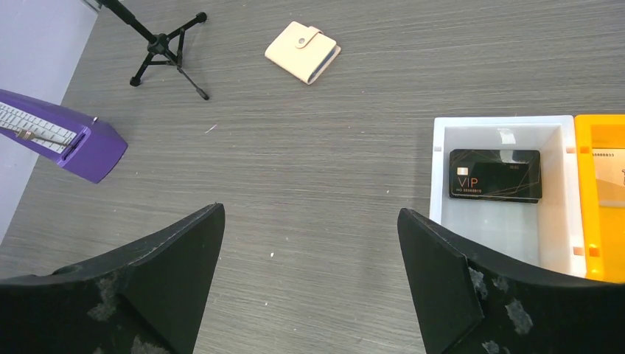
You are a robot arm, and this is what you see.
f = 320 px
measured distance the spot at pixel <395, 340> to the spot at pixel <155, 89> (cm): 59
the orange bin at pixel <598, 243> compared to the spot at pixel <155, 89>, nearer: orange bin at pixel <598, 243>
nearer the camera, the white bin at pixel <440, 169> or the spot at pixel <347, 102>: white bin at pixel <440, 169>
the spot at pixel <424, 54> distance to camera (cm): 44
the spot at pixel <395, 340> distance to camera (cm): 35
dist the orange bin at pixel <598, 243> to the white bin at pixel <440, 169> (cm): 13
